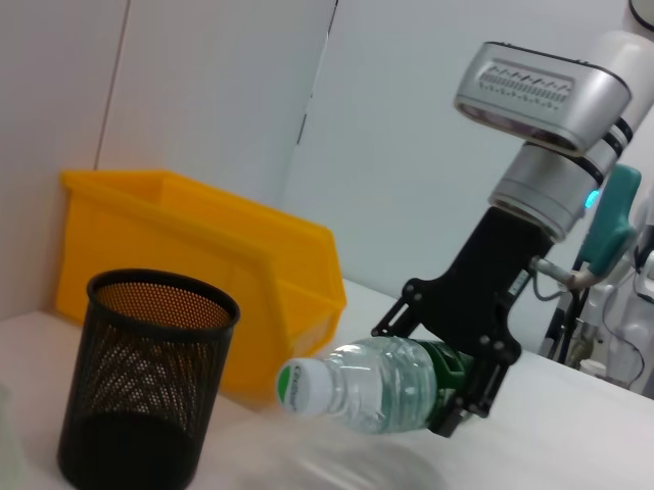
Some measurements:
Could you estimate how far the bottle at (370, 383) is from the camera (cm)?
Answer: Around 37.0 cm.
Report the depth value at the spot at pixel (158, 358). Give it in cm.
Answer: 31.7 cm.
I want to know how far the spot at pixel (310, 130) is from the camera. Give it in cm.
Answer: Roughly 87.4 cm.
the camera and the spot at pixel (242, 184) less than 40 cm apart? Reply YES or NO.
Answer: NO
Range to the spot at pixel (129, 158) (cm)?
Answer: Estimated at 55.7 cm.
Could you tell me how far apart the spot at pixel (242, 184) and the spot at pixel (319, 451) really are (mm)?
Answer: 420 mm
